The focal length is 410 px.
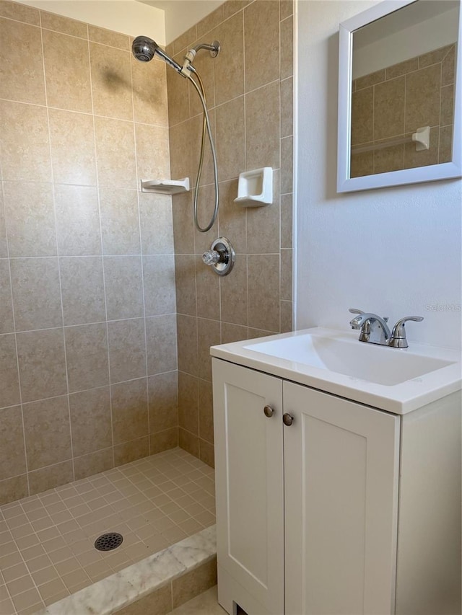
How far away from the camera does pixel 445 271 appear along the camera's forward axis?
1.19 metres

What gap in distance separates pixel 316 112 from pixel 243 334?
978mm

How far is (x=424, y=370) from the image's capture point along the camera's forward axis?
1.13 m

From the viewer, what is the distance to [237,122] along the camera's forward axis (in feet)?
6.02

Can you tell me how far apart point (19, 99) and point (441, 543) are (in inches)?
89.1

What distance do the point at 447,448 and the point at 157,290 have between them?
1709 millimetres

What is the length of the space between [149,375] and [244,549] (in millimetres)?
1231

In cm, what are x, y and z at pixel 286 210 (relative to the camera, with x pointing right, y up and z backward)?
(22, 39, -166)

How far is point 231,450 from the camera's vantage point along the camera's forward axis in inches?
51.4

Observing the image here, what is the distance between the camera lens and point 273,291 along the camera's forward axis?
1.75 meters

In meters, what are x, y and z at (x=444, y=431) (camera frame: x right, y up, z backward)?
(0.49, -0.29, -0.94)

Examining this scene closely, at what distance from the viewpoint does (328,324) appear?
155 cm

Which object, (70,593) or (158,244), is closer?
(70,593)

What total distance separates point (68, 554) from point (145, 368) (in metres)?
0.97

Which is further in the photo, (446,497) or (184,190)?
(184,190)

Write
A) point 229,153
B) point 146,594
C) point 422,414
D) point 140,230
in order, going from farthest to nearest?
point 140,230 → point 229,153 → point 146,594 → point 422,414

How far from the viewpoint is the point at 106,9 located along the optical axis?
202 cm

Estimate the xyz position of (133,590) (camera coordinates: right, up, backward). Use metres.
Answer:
(-0.32, -0.94, -1.36)

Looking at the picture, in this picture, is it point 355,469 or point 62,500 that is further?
point 62,500

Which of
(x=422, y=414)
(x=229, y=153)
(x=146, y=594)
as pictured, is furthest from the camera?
(x=229, y=153)

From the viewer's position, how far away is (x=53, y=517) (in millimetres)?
1848

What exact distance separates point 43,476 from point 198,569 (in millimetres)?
993

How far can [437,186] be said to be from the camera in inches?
46.5
